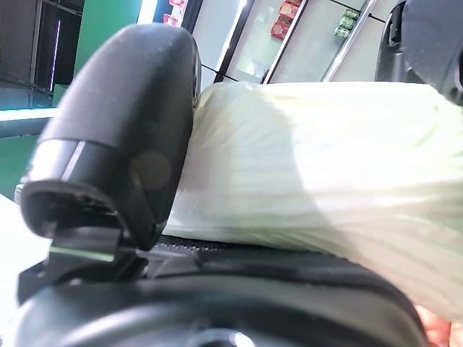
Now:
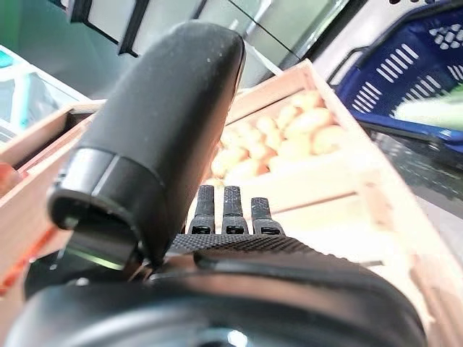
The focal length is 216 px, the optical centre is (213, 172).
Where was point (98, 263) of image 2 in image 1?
moved
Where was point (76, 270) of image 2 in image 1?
on the gripper
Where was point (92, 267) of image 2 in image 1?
on the gripper
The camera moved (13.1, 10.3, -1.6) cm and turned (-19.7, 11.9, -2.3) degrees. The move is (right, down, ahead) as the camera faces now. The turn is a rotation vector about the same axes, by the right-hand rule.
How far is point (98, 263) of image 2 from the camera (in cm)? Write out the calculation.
Match in image 1: it moved, so can't triangulate
Depth ≈ 4.9 cm
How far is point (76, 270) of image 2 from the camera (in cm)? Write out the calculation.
Match in image 1: it moves with the camera, so can't triangulate
Depth ≈ 4.9 cm
